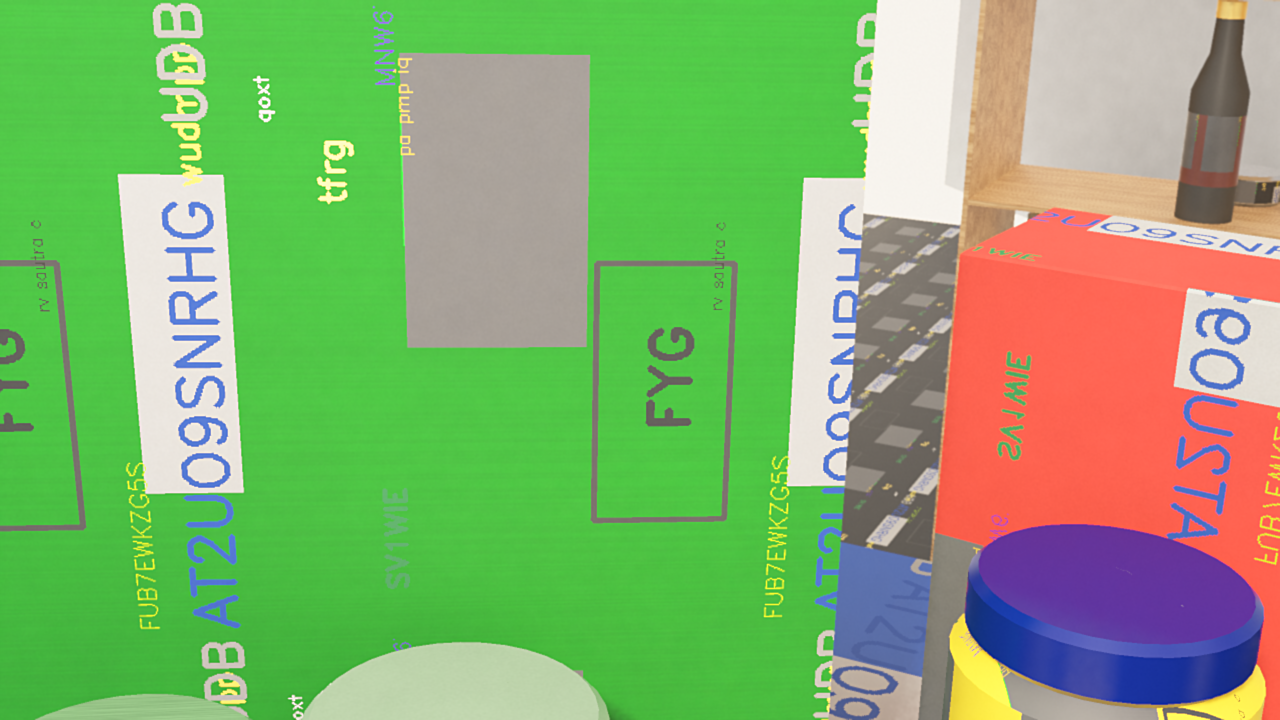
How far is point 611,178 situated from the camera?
29.6 centimetres

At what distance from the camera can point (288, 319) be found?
0.985ft

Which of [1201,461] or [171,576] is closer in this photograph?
[171,576]

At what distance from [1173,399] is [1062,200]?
4.624 ft

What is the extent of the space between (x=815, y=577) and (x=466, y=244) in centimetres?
10.3

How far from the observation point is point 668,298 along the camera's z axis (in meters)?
0.30

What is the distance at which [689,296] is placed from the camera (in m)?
0.30

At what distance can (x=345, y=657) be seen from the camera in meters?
0.32

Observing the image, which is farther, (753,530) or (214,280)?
(753,530)

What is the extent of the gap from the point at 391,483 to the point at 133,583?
5.7cm

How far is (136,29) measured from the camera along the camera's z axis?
0.28m

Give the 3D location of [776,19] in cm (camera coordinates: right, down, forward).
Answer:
(2.6, -6.4, 28.9)

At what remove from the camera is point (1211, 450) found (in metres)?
0.38

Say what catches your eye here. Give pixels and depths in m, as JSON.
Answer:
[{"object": "jar", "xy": [1103, 631], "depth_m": 0.320}]

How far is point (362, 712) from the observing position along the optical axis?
28.1cm

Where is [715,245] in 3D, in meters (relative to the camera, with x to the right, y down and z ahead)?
(0.015, -0.023, 0.302)

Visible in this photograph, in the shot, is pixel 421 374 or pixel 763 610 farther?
pixel 763 610

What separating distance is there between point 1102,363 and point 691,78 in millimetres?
159
